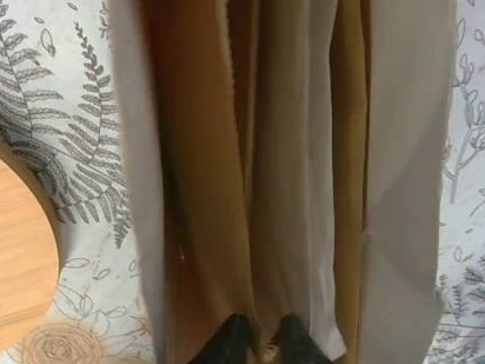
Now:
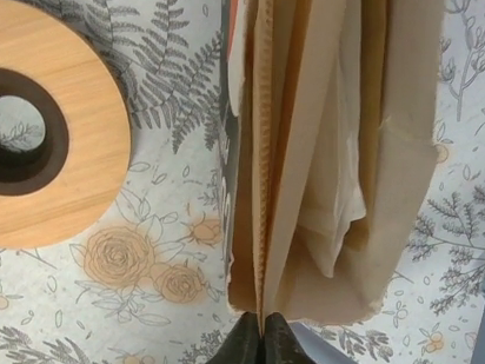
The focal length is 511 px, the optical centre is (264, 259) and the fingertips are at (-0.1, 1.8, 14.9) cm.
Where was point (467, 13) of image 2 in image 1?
[469, 86]
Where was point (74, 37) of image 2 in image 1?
out of view
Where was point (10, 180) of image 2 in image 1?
out of view
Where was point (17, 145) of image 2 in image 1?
out of view
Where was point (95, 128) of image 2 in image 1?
[14, 243]
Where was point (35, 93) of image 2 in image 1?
out of view
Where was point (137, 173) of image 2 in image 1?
[74, 270]
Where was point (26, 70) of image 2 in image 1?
out of view
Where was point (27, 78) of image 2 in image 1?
out of view
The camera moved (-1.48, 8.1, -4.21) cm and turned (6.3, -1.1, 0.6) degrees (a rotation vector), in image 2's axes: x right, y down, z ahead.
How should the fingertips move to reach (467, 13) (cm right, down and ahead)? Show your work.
In image 1: (469, 86)
Lens distortion: small
With the camera's turn undone = (469, 86) rotated by (-6.3, 1.1, -0.6) degrees = (473, 143)
Disparity in y = 143 - 13 = 130 px
Pixels from centre = 143 - 259 = -116 px
Depth = (focal length * move down - pixels from centre * move ahead) / disparity = (511 * 8.1 - (-116) * (-4.21)) / 130 = (4139.1 - 488.36) / 130 = 3650.74 / 130 = 28.1 cm
Right of the camera ≈ 11.3 cm
Down from the camera ≈ -13.6 cm
Offset = (right, down, depth) - fingertips = (11.3, -13.6, 28.1) - (-0.1, 1.8, 14.9) = (11.4, -15.4, 13.2) cm
Would closing now pinch that exact spot? no
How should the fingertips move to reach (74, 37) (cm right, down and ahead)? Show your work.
In image 1: out of view, so can't triangulate
Estimated depth ≈ 23.0 cm
Right of the camera = (x - centre x) * depth / focal length = (74 - 264) * 23.0 / 511 = -8.6 cm
Down from the camera = (y - centre y) * depth / focal length = (37 - 259) * 23.0 / 511 = -10.0 cm
Offset = (right, down, depth) - fingertips = (-8.6, -10.0, 23.0) - (-0.1, 1.8, 14.9) = (-8.5, -11.8, 8.1) cm
Would closing now pinch that exact spot? no
